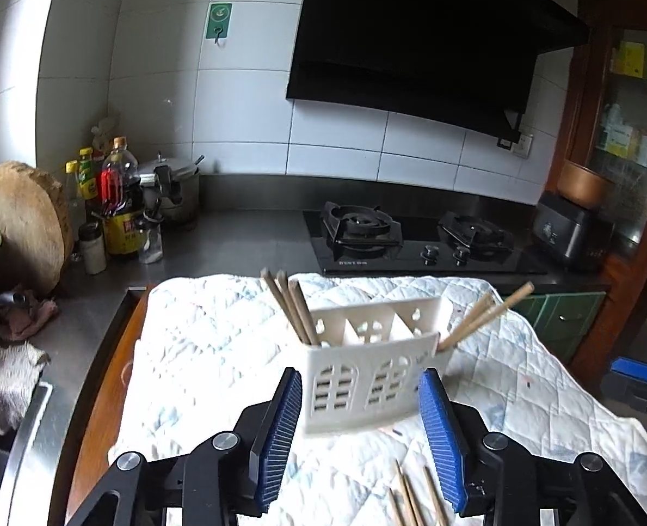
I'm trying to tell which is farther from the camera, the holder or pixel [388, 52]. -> pixel [388, 52]
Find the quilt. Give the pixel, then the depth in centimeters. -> [205, 354], 45.9 cm
